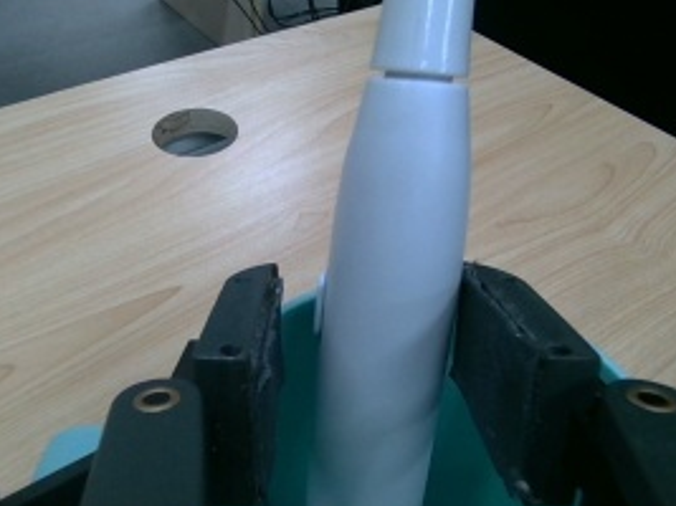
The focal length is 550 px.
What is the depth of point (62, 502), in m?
0.065
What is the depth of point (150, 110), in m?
0.332
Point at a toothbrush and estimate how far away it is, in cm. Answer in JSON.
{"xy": [388, 304], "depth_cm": 9.0}
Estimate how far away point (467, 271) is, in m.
0.096
